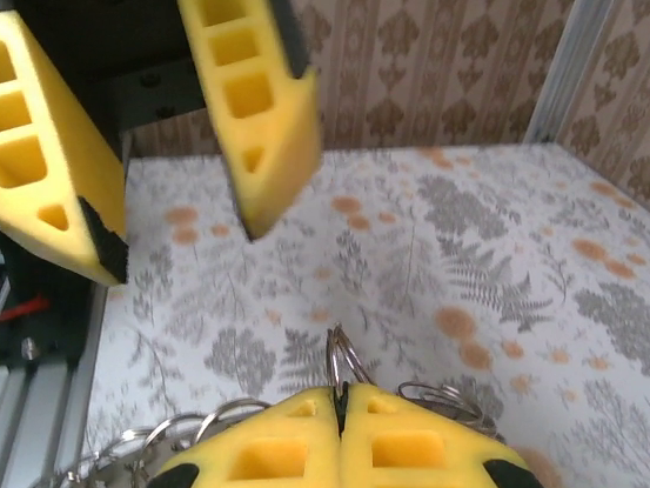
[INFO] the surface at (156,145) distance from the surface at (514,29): 60.5cm
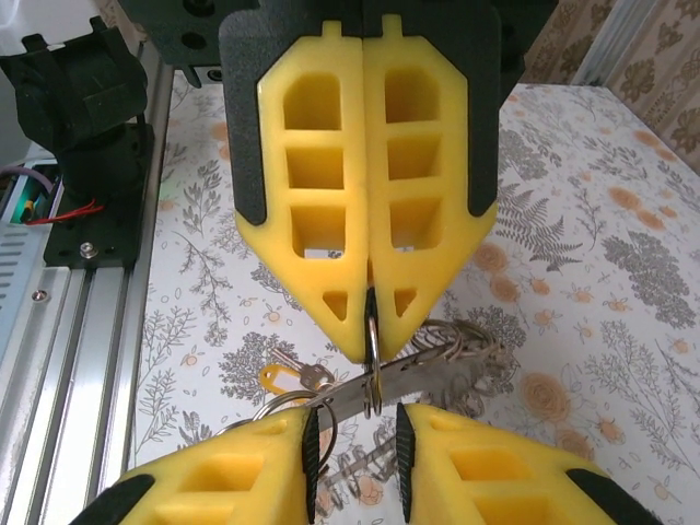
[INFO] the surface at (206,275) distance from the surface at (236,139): 31.3cm
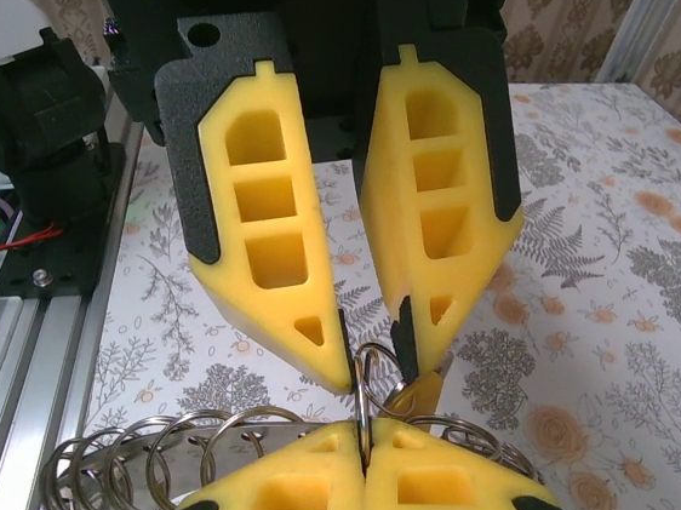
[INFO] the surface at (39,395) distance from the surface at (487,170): 33.9cm
